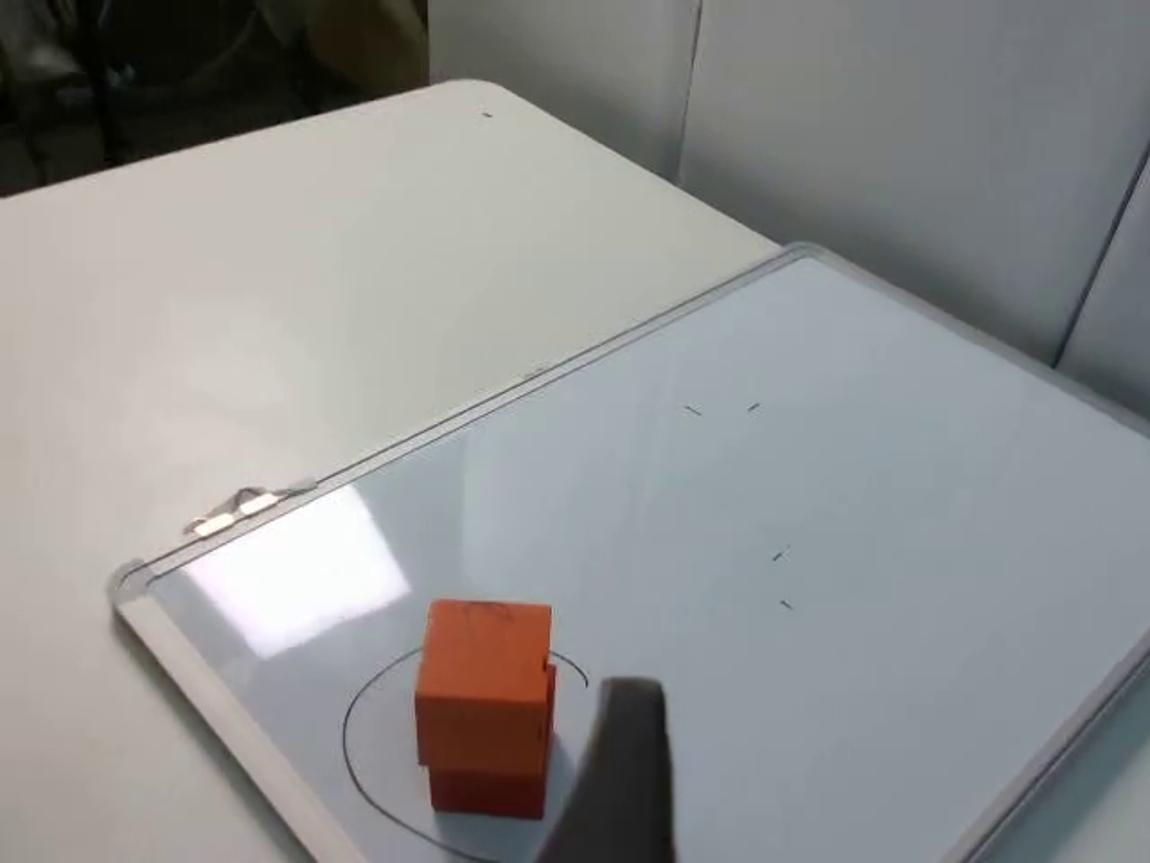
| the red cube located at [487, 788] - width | 2.0 in |
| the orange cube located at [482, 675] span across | 2.0 in |
